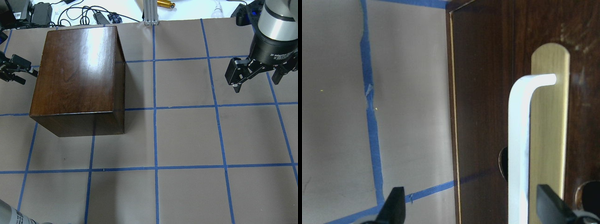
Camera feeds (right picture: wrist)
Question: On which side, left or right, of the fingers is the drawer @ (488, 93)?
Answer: right

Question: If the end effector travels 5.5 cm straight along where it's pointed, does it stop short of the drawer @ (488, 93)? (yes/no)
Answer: yes

